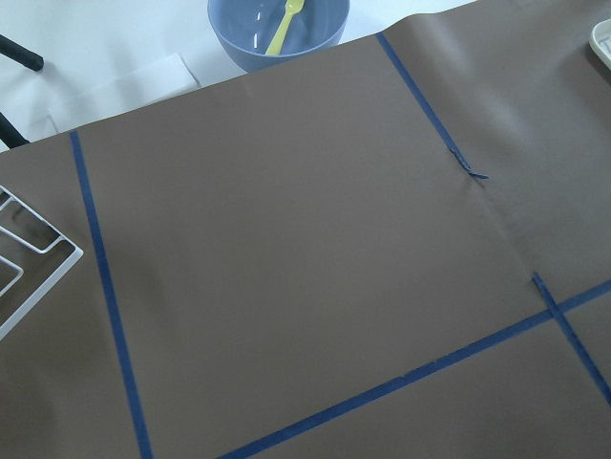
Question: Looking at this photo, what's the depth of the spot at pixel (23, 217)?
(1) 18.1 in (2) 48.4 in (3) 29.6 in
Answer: (1) 18.1 in

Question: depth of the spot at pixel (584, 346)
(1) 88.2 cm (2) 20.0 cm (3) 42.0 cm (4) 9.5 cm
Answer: (3) 42.0 cm

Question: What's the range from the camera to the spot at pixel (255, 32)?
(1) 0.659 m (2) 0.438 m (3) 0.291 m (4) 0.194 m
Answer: (1) 0.659 m

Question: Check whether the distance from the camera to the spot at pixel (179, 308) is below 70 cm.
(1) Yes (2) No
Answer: (1) Yes

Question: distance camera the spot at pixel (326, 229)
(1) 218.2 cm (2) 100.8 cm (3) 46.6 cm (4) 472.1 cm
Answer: (3) 46.6 cm

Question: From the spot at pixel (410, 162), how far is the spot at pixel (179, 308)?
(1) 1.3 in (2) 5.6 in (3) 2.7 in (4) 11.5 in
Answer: (4) 11.5 in

